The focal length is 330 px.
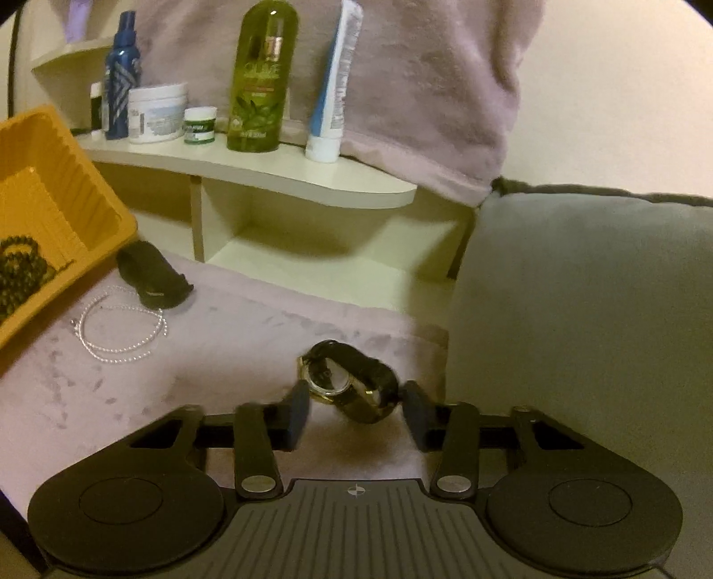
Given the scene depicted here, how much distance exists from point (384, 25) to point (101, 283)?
1.040 ft

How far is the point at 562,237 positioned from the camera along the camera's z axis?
0.449 ft

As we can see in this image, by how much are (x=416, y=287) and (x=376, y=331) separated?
9.1 centimetres

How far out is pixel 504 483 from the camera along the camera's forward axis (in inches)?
2.08

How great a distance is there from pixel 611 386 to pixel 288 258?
28.4 cm

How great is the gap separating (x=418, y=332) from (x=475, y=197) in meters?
0.123

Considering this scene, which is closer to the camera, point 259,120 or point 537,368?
point 537,368

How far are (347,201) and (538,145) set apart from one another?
0.198 m

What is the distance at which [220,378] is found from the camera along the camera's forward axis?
192mm

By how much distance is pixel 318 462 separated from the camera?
0.164 meters

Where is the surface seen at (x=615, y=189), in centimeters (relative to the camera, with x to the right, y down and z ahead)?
(15.4, -6.8, 14.1)

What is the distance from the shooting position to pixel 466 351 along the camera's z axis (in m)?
0.187

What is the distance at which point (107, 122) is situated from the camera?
242mm

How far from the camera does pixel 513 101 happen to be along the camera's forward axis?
20.9 cm

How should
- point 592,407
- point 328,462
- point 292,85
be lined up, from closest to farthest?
point 592,407, point 328,462, point 292,85

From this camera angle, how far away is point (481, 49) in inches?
7.38

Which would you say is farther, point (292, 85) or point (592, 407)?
point (292, 85)

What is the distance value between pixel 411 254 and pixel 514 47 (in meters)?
0.223

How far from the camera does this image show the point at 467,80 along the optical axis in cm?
20.1

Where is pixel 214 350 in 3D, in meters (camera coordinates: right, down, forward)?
(-0.093, 0.030, 0.206)

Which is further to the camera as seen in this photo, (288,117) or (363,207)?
(288,117)

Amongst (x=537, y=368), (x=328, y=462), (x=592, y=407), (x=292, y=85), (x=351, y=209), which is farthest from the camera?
(x=351, y=209)

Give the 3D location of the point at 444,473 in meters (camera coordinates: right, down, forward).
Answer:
(0.018, 0.033, 0.059)
